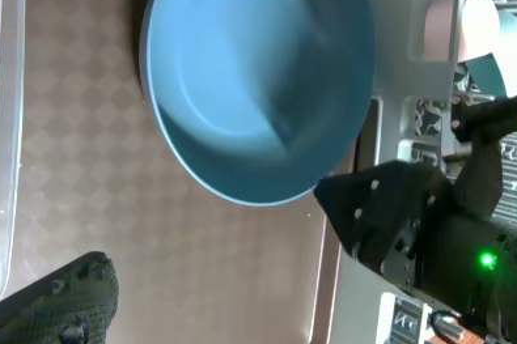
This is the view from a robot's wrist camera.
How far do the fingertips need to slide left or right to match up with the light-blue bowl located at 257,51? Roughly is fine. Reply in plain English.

To line the gripper up with the light-blue bowl located at 257,51, it needs to move 4 centimetres left.

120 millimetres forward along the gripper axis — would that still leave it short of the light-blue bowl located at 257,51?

Yes

